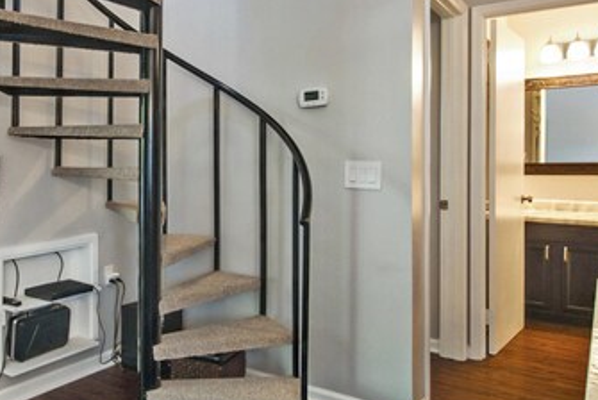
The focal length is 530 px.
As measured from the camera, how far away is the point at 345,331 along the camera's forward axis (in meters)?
2.70

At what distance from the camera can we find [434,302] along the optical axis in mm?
3595

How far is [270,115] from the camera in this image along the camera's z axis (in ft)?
9.30

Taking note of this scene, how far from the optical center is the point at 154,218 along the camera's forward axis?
221 cm

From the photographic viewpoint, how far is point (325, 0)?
2676 mm

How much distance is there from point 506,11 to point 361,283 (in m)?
1.88

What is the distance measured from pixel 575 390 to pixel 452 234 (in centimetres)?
98

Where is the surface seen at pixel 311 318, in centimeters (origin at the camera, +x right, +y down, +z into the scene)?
(4, 60, 279)

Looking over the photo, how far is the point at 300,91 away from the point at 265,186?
1.71 feet

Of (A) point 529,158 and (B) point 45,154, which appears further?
(A) point 529,158

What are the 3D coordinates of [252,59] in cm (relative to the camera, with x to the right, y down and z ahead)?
(-27, -77, 289)

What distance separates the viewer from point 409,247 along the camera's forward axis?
8.30 feet

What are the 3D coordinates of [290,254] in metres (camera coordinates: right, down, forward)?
(-0.07, 0.28, 2.84)

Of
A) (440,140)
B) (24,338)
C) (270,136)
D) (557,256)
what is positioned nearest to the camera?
(24,338)

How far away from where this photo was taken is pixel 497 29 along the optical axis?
3.58 m

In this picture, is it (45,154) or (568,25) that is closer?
(45,154)

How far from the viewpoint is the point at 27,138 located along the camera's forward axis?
2474mm

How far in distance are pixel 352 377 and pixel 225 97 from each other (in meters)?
1.60

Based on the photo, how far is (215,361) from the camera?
263 centimetres

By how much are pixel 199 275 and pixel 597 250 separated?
2.89m

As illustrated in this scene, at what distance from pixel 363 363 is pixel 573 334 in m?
2.17

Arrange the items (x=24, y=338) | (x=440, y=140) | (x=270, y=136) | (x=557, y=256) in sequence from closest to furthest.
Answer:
(x=24, y=338) < (x=270, y=136) < (x=440, y=140) < (x=557, y=256)

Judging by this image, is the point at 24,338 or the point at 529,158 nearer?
the point at 24,338
